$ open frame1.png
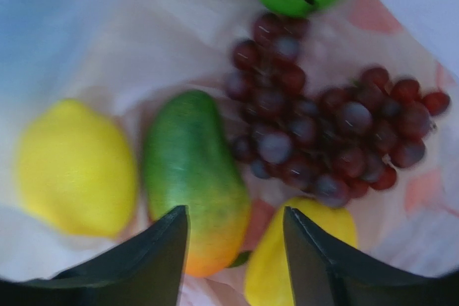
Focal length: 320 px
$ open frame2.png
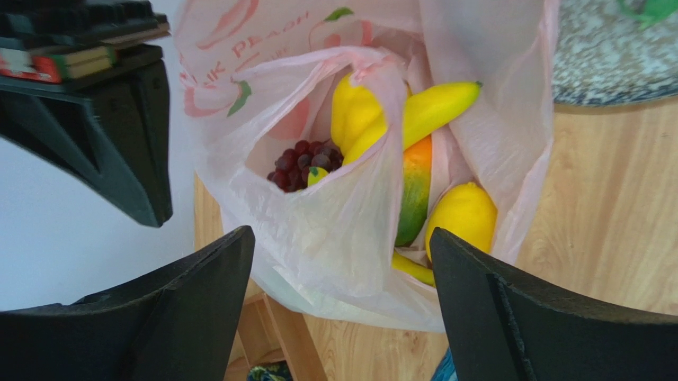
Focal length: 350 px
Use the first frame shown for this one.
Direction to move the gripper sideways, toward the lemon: left.
